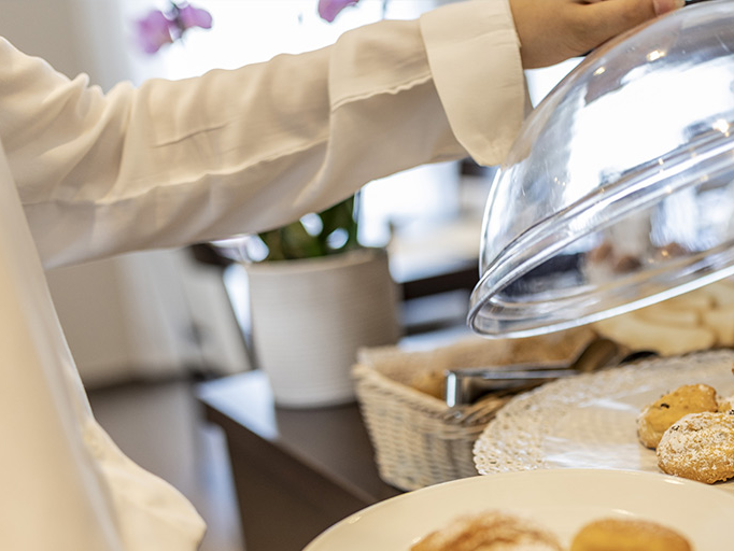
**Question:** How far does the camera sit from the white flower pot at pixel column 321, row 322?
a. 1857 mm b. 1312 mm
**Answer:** b. 1312 mm

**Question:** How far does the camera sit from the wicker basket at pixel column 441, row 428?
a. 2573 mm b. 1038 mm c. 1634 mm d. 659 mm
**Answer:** b. 1038 mm

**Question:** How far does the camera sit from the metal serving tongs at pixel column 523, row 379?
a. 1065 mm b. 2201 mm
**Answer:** a. 1065 mm

